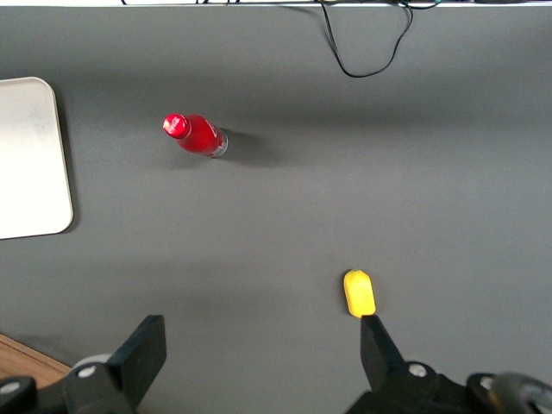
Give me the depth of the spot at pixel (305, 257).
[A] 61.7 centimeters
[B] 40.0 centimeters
[A]
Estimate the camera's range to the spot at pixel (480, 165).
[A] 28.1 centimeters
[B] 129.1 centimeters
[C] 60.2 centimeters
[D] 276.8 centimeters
[C]
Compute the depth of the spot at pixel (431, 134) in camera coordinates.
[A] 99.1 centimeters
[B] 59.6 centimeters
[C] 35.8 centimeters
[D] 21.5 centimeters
[B]
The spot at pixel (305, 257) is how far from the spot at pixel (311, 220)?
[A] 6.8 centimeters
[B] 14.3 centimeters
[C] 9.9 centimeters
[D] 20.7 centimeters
[A]
